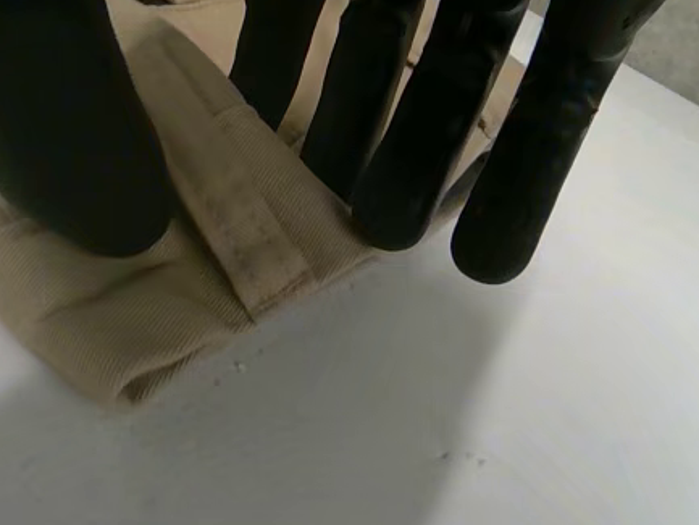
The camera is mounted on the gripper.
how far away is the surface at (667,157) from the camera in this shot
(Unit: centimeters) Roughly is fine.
about 46cm
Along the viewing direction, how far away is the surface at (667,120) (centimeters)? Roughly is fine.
about 51cm
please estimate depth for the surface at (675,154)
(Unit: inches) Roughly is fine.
about 18in
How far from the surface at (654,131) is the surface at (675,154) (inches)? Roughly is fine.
about 1in
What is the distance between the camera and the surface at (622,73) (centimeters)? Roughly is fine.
about 54cm
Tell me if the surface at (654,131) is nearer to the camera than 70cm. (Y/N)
Y
